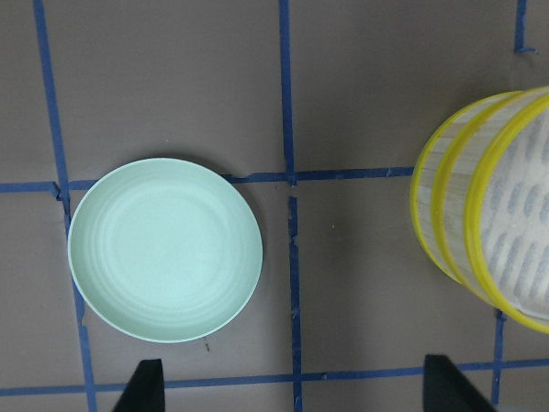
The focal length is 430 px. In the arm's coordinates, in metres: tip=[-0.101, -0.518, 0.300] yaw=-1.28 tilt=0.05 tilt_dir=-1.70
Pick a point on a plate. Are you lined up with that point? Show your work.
Plate: at (166, 250)
Spot straight below the gripper: (259, 235)
Error right in the picture ≈ -0.101 m
Error up in the picture ≈ -0.019 m
Picture right, in the arm's axes = (cos(yaw), sin(yaw)) = (cos(-1.28), sin(-1.28)) = (0.287, -0.958)
Picture up, in the arm's axes = (-sin(yaw), cos(yaw)) = (0.958, 0.287)
Move = error right × picture right + error up × picture up = -0.101 × (0.287, -0.958) + (-0.019) × (0.958, 0.287) = (-0.047, 0.091) m
Goal = tip + move = (-0.101, -0.518) + (-0.047, 0.091) = (-0.148, -0.427) m
Length of the move = √((-0.047)² + 0.091²) = 0.102 m
Lined up (within 0.02 m)? 0.102 ≥ 0.02, so no
